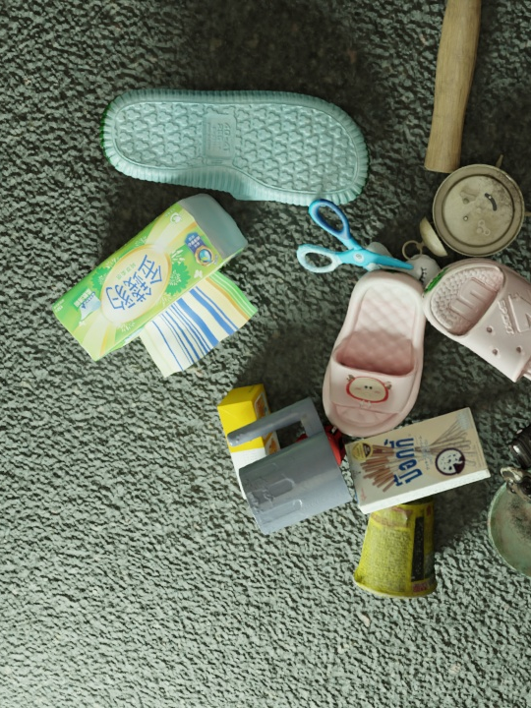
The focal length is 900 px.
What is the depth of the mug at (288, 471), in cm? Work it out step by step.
Edges: (266, 415), (308, 518)
Real size parallel to the image plane ~ 12.2 cm
Size in pixels = sqrt((308 - 266)**2 + (518 - 415)**2) = 111 px
Distance = focal length * real size / size in pixels = 900 * 12.2 / 111 = 98.9 cm
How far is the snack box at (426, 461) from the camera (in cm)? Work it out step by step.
Edges: (353, 482), (481, 443)
Real size parallel to the image plane ~ 15.1 cm
Size in pixels = sqrt((481 - 353)**2 + (482 - 443)**2) = 134 px
Distance = focal length * real size / size in pixels = 900 * 15.1 / 134 = 101.4 cm
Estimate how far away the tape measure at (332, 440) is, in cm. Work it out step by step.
Edges: (299, 435), (343, 460)
Real size parallel to the image plane ~ 5.9 cm
Size in pixels = sqrt((343 - 299)**2 + (460 - 435)**2) = 51 px
Distance = focal length * real size / size in pixels = 900 * 5.9 / 51 = 104.1 cm
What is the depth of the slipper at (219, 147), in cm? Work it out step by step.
Edges: (102, 135), (367, 153)
Real size parallel to the image plane ~ 27.7 cm
Size in pixels = sqrt((367 - 102)**2 + (153 - 135)**2) = 266 px
Distance = focal length * real size / size in pixels = 900 * 27.7 / 266 = 93.7 cm
